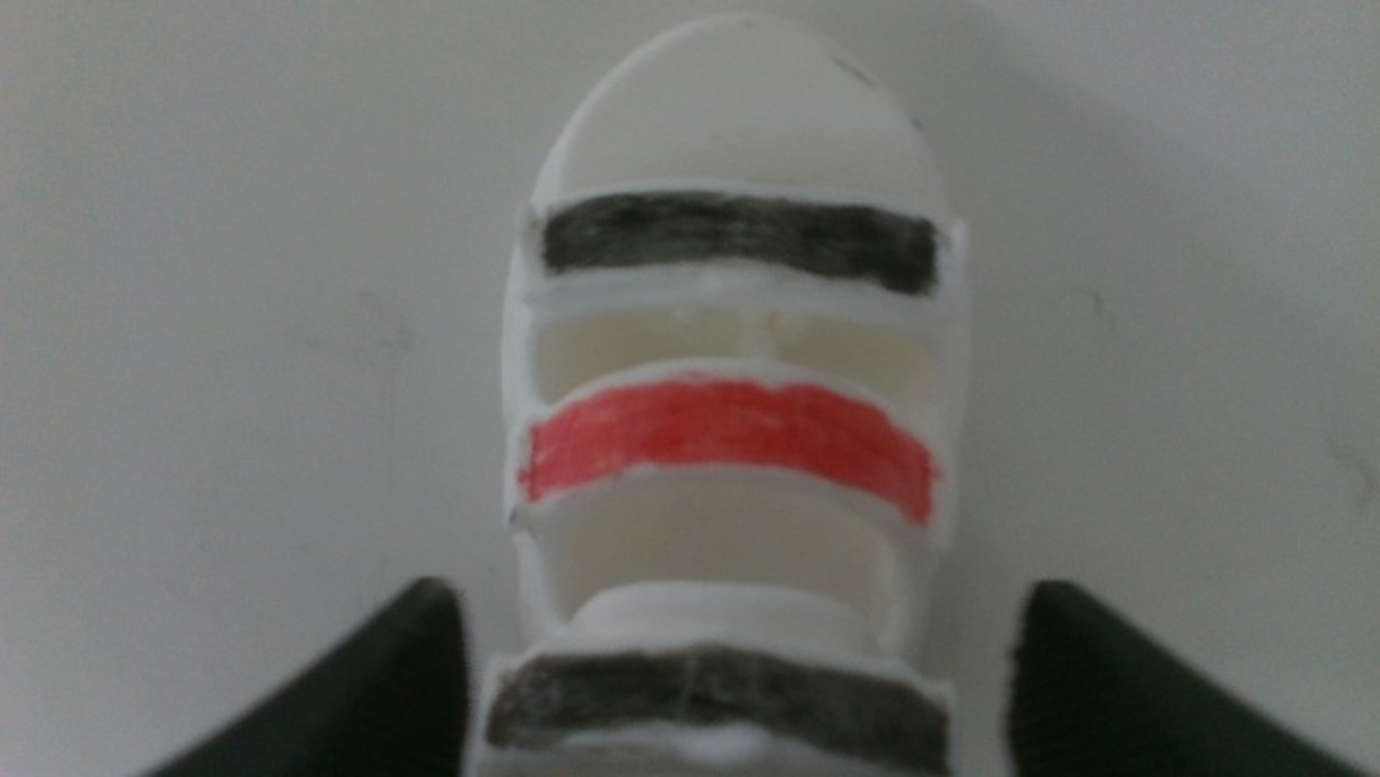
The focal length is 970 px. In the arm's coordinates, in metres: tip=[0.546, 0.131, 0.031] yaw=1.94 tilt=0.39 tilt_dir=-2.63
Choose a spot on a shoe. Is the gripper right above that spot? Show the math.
Shoe: pixel (732, 434)
Where the gripper would land: (744, 646)
Offset right in the picture ≈ -0.002 m
Offset up in the picture ≈ 0.026 m
Picture right, in the arm's axes = (cos(yaw), sin(yaw)) = (cos(1.94), sin(1.94)) = (-0.361, 0.933)
Picture up, in the arm's axes = (-sin(yaw), cos(yaw)) = (-0.933, -0.361)
Move = offset right × picture right + offset up × picture up = -0.002 × (-0.361, 0.933) + 0.026 × (-0.933, -0.361) = (-0.024, -0.011) m
New position = tip + move = (0.546, 0.131) + (-0.024, -0.011) = (0.522, 0.120) m
Distance to move = √((-0.024)² + (-0.011)²) = 0.026 m
Lined up (within 0.02 m)? 0.026 ≥ 0.02, so no
